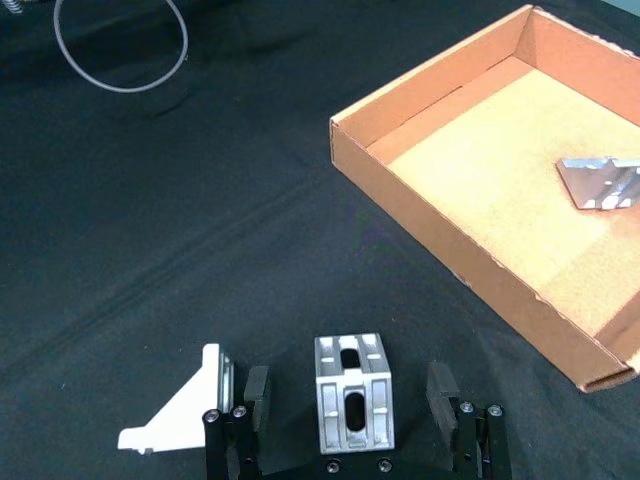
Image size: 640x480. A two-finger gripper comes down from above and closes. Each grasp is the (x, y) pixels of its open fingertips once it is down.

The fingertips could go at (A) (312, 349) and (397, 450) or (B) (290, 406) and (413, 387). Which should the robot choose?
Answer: B

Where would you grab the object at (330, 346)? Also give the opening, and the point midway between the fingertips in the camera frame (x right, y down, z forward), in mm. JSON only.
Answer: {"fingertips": [[294, 393], [407, 385]], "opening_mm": 55, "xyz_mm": [16, 73, 192]}

